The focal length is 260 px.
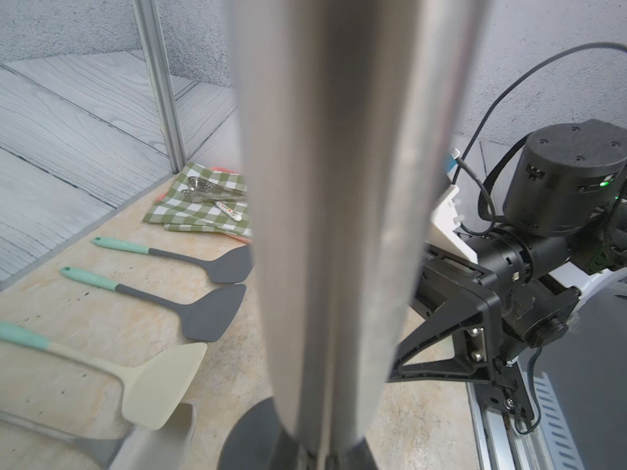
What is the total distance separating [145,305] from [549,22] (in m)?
0.768

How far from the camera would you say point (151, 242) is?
0.494 metres

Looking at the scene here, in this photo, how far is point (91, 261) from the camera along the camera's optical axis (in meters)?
0.442

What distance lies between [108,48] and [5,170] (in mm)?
278

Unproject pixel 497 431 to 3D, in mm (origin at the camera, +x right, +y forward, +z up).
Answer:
(239, 330, -239)

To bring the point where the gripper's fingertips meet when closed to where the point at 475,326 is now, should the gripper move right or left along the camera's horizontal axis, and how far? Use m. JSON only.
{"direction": "right", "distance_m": 0.104}

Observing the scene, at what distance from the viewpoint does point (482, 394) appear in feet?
1.164

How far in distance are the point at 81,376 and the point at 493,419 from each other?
0.528 meters

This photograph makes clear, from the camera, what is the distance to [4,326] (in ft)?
1.114

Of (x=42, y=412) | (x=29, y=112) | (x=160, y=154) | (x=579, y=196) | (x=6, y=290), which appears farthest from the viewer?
(x=160, y=154)

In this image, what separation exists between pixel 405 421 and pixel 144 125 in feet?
2.419

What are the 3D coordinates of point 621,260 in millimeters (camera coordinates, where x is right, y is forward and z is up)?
(249, 213, -19)

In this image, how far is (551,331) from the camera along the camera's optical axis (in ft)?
1.012

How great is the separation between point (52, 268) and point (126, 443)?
0.319 meters

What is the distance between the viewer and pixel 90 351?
33.3cm

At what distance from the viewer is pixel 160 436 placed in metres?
0.267

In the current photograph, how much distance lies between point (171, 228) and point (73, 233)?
6.79 inches

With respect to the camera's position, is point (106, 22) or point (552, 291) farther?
point (106, 22)

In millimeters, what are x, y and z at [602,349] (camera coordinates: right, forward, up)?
(504, 450, -186)

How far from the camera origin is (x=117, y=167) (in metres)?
0.564

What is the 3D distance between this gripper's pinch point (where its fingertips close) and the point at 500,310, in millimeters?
144

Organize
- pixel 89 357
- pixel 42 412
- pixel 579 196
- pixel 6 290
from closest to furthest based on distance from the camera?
pixel 579 196, pixel 42 412, pixel 89 357, pixel 6 290

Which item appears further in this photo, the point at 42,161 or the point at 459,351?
the point at 42,161

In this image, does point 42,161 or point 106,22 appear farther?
point 106,22

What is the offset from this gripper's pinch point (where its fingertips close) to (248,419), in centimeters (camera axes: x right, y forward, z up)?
(-7.7, 20.7, -14.9)

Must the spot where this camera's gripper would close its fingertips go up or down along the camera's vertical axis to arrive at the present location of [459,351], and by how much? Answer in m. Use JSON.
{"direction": "down", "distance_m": 0.023}

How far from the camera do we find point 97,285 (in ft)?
1.324
